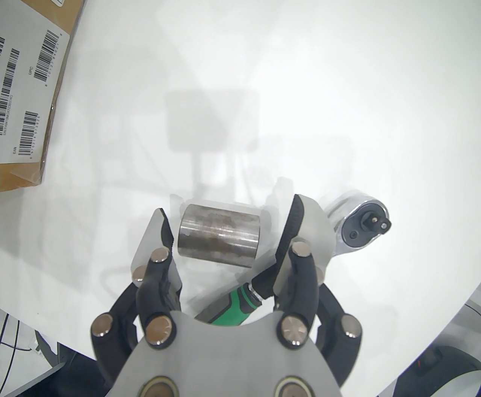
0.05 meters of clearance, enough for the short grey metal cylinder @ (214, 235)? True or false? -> True
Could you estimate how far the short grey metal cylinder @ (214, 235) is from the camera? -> Roughly 0.117 meters
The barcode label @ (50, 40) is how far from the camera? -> Roughly 0.103 meters
